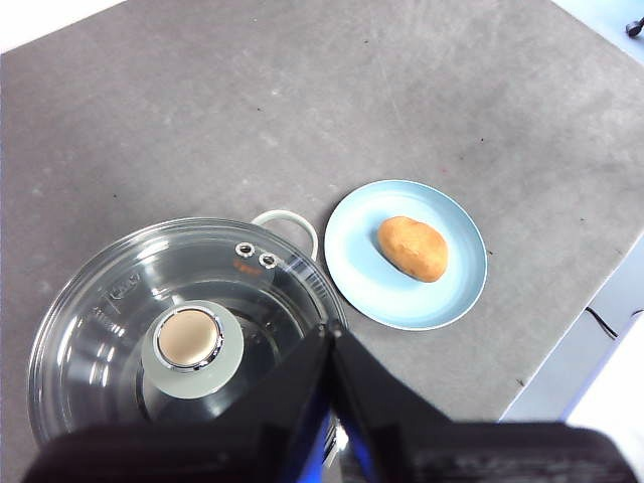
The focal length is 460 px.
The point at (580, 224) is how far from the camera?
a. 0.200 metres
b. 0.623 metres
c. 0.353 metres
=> b
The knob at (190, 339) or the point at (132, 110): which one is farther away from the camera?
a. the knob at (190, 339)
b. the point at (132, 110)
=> b
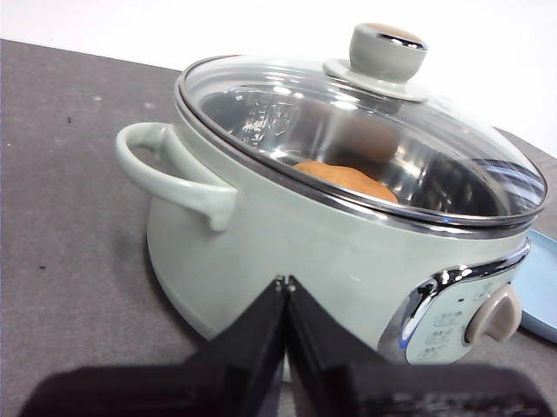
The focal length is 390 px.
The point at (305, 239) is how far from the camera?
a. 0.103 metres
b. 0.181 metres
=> b
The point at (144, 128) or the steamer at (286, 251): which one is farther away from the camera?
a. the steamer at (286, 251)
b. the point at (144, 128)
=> b
